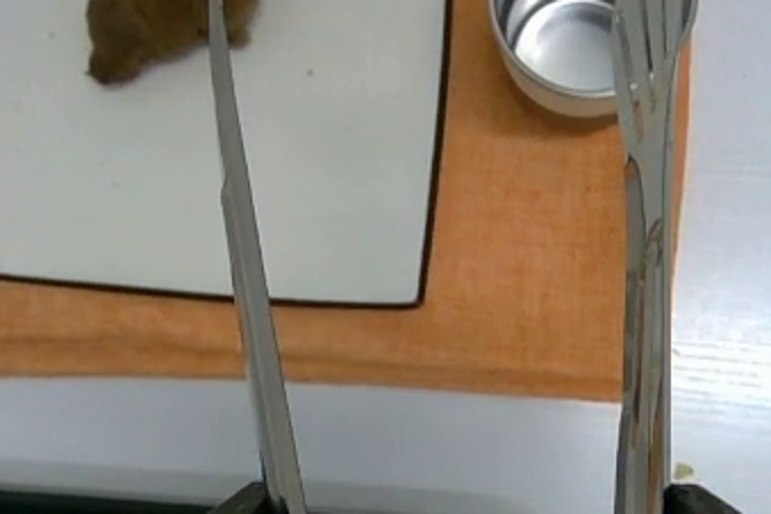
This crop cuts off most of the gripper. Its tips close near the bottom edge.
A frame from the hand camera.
Question: how far is the white plate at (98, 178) away from the gripper tips
[centimeters] Tell me briefly.
Answer: Around 33.3 cm to the white plate.

Question: What depth does the camera see the croissant at, in centimeters? Tell me briefly.
Answer: Its depth is about 37.6 cm.

Question: How far does the croissant sit to either side of the jaws, in centimeters? Tell me briefly.
Answer: 13.8 cm to the left, more or less.

